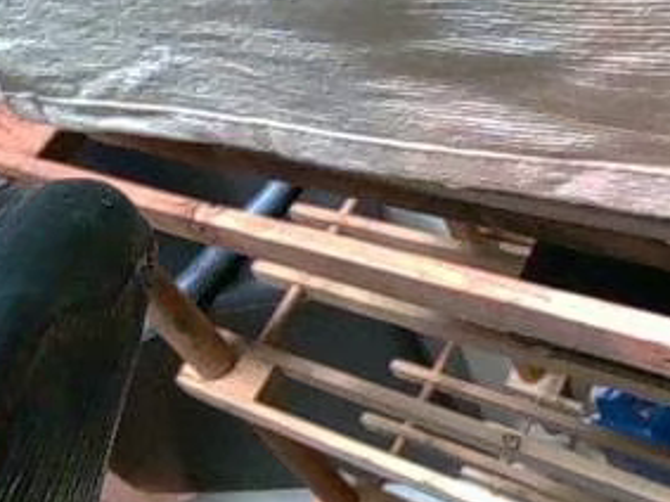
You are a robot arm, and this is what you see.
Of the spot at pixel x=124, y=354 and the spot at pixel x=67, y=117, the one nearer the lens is the spot at pixel x=124, y=354.
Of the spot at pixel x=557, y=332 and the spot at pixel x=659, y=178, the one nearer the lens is the spot at pixel x=659, y=178.
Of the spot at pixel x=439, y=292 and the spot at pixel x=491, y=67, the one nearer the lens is the spot at pixel x=491, y=67.
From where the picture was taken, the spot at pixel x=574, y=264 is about 264 mm away.
